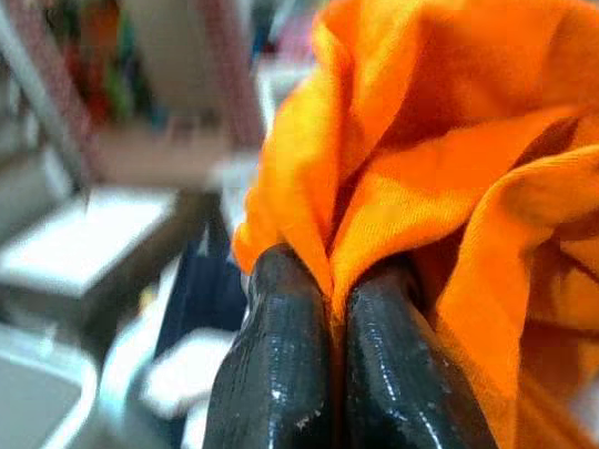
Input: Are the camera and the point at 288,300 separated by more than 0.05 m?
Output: yes
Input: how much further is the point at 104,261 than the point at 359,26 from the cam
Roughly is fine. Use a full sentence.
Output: The additional distance from the camera to the point at 104,261, beyond the point at 359,26, is 0.73 m.
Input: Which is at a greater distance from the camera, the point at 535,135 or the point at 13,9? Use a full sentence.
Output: Of the point at 535,135 and the point at 13,9, the one farther from the camera is the point at 13,9.
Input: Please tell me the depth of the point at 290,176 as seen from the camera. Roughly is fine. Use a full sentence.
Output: The distance between the lens and the point at 290,176 is 0.08 m.
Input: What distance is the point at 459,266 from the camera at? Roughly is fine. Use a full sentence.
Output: The point at 459,266 is at a depth of 0.08 m.
